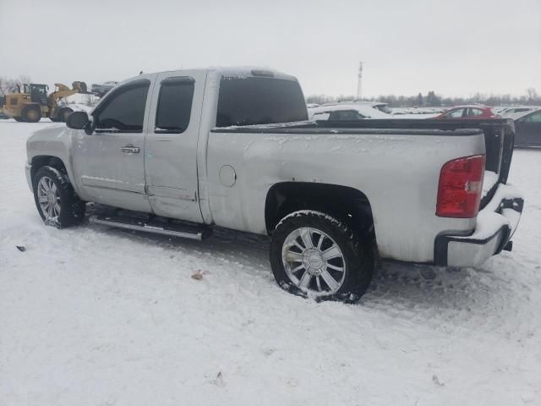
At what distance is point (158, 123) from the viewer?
161 inches

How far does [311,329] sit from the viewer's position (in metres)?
2.95

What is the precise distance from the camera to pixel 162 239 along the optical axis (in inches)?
187

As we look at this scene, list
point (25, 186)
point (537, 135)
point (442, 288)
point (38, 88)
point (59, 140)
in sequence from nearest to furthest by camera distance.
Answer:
point (442, 288)
point (59, 140)
point (25, 186)
point (537, 135)
point (38, 88)

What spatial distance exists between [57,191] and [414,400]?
15.1 feet

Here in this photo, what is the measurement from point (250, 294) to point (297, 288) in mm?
405

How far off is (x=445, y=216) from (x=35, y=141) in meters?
5.05

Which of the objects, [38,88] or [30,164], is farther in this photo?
[38,88]

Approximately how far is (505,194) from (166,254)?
3.34 meters

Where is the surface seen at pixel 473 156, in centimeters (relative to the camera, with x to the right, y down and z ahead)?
(131, -30, 260)

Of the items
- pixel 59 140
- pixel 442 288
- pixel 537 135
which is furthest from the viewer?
pixel 537 135

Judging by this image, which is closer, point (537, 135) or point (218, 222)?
point (218, 222)

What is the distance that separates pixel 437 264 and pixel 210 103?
94.9 inches

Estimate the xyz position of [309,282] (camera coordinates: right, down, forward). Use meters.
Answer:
(0.33, 0.67, 3.41)

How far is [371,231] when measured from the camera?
331 cm

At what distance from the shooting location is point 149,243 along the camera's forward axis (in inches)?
183

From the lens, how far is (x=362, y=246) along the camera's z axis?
3152 mm

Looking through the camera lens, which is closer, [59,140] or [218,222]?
[218,222]

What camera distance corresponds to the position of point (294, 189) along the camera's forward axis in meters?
3.42

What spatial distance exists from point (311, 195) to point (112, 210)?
358cm

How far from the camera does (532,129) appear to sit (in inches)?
506

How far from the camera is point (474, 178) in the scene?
262 cm

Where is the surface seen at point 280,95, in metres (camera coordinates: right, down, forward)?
(0.11, -1.22, 4.56)
